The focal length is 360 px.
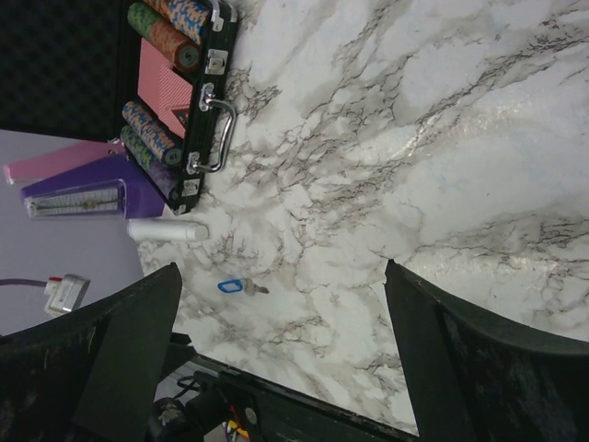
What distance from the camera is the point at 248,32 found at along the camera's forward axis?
15.96 inches

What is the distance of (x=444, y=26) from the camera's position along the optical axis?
10.31 inches

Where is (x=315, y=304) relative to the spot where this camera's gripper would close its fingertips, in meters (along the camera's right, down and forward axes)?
(0.028, 0.077, 0.280)

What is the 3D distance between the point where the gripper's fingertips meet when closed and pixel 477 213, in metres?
0.19

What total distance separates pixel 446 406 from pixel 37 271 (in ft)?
2.75

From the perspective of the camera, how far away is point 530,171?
0.24 m

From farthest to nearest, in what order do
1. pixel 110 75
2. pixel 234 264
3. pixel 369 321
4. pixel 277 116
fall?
pixel 110 75, pixel 234 264, pixel 277 116, pixel 369 321

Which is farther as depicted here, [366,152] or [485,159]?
[366,152]

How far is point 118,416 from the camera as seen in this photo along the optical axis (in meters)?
0.10

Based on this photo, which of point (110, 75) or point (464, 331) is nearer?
point (464, 331)

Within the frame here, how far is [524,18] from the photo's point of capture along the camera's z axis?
22.8 cm

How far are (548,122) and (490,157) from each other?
4.1cm

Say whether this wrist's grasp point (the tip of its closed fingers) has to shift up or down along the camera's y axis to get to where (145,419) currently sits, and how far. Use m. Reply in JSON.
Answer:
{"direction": "down", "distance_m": 0.043}

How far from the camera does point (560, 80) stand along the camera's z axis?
0.22 metres

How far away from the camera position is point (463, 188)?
27.9 cm

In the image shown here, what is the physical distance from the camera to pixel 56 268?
2.408 ft

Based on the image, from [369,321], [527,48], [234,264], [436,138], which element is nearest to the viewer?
[527,48]

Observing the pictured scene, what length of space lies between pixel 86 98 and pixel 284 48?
0.40 m

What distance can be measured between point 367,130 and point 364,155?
0.074ft

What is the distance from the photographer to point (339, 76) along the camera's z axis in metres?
0.34

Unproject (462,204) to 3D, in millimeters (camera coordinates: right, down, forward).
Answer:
(130, -14, 282)

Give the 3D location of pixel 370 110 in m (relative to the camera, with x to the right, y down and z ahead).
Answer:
(0.065, -0.100, 0.320)

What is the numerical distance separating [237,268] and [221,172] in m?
0.14

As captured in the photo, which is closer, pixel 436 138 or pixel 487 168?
pixel 487 168

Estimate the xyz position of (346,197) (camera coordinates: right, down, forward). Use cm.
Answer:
(4.9, -2.5, 36.1)

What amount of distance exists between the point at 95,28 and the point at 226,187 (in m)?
0.31

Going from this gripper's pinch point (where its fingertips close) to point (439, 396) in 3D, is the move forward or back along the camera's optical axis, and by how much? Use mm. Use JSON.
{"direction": "back", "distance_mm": 57}
